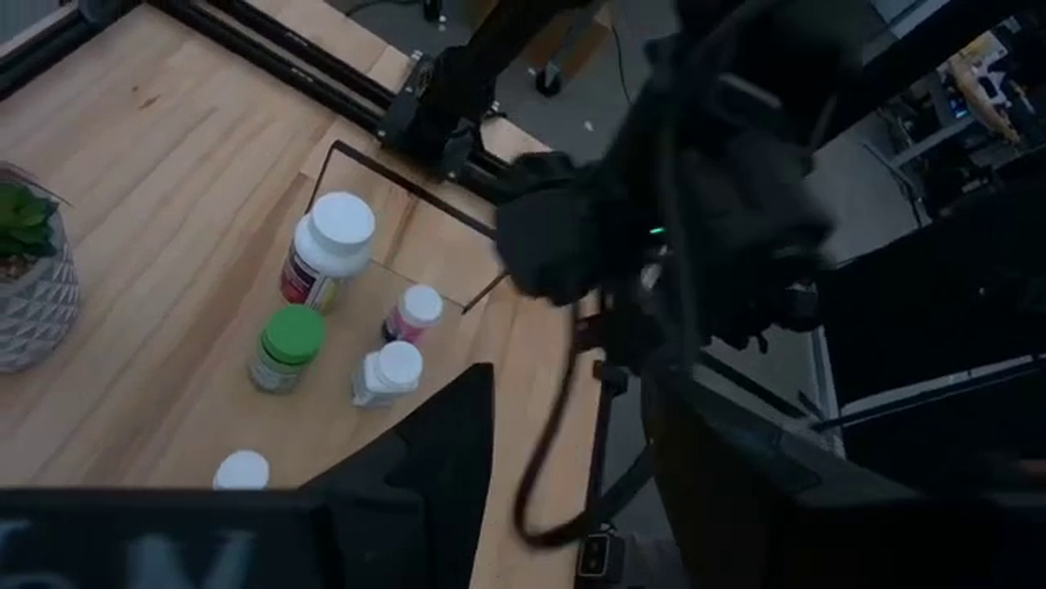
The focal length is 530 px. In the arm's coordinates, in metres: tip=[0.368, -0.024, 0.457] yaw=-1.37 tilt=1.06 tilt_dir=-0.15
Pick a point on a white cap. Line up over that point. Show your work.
White cap: at (241, 473)
Going straight down, the gripper lands: below the picture
Offset right in the picture: about -0.039 m
Offset up in the picture: about 0.067 m
Picture right, in the arm's axes = (cos(yaw), sin(yaw)) = (cos(-1.37), sin(-1.37)) = (0.199, -0.980)
Picture up, in the arm's axes = (-sin(yaw), cos(yaw)) = (0.980, 0.199)
Move = offset right * picture right + offset up * picture up = -0.039 * (0.199, -0.980) + 0.067 * (0.980, 0.199) = (0.058, 0.052) m
Target = tip + move = (0.368, -0.024) + (0.058, 0.052) = (0.426, 0.028) m
Distance to move = sqrt(0.058^2 + 0.052^2) = 0.078 m
Lined up already (within 0.02 m)? 0.078 >= 0.02, so no
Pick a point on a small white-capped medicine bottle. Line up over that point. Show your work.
Small white-capped medicine bottle: at (386, 377)
Going straight down, the gripper lands: below the picture
Offset right in the picture: about 0.049 m
Offset up in the picture: about 0.158 m
Picture right, in the arm's axes = (cos(yaw), sin(yaw)) = (cos(-1.37), sin(-1.37)) = (0.199, -0.980)
Picture up, in the arm's axes = (-sin(yaw), cos(yaw)) = (0.980, 0.199)
Move = offset right * picture right + offset up * picture up = 0.049 * (0.199, -0.980) + 0.158 * (0.980, 0.199) = (0.165, -0.017) m
Target = tip + move = (0.368, -0.024) + (0.165, -0.017) = (0.533, -0.041) m
Distance to move = sqrt(0.165^2 + (-0.017)^2) = 0.166 m
Lined up already (within 0.02 m)? 0.166 >= 0.02, so no
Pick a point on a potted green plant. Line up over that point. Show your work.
Potted green plant: at (38, 275)
Going straight down, the gripper lands: below the picture
Offset right in the picture: about -0.199 m
Offset up in the picture: about 0.172 m
Picture right, in the arm's axes = (cos(yaw), sin(yaw)) = (cos(-1.37), sin(-1.37)) = (0.199, -0.980)
Picture up, in the arm's axes = (-sin(yaw), cos(yaw)) = (0.980, 0.199)
Move = offset right * picture right + offset up * picture up = -0.199 * (0.199, -0.980) + 0.172 * (0.980, 0.199) = (0.129, 0.229) m
Target = tip + move = (0.368, -0.024) + (0.129, 0.229) = (0.497, 0.205) m
Distance to move = sqrt(0.129^2 + 0.229^2) = 0.263 m
Lined up already (within 0.02 m)? 0.263 >= 0.02, so no
